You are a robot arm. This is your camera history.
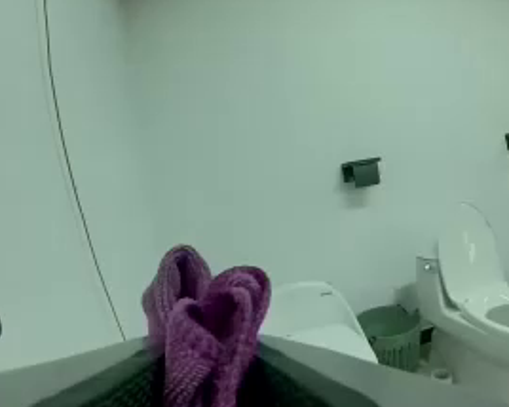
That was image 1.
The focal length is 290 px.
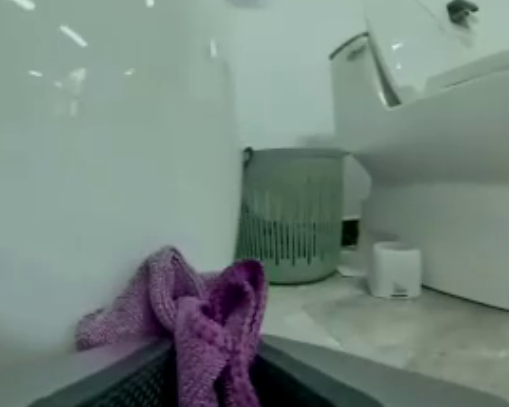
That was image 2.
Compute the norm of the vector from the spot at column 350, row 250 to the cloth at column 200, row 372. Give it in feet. 3.3 feet
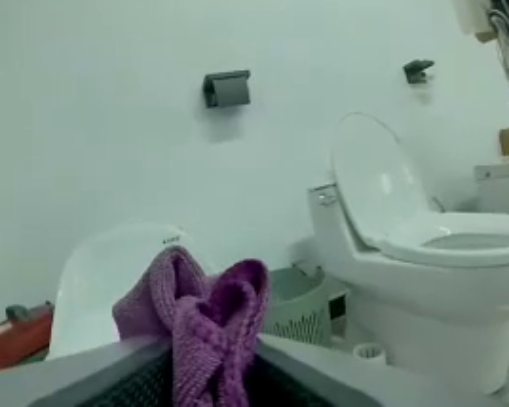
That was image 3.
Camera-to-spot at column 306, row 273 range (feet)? 3.8 feet
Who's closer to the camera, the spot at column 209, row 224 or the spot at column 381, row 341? the spot at column 381, row 341
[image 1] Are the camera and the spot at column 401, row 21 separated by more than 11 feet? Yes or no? no
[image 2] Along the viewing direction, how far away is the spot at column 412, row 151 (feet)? 1.9 feet
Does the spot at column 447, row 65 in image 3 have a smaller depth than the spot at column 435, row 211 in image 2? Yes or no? no
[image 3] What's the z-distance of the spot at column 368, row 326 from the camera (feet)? 3.1 feet
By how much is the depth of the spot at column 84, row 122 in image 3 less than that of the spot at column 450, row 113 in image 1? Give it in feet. 1.8 feet
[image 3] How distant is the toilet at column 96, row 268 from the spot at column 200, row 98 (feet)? 2.5 feet
